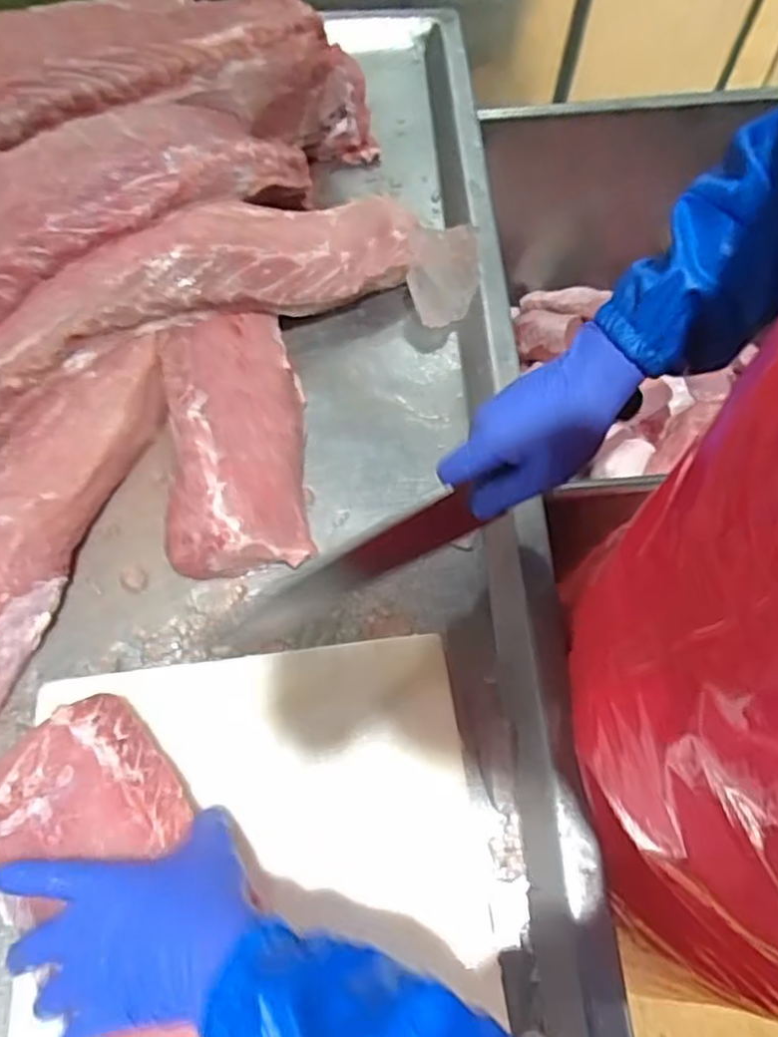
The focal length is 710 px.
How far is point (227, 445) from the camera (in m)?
0.579
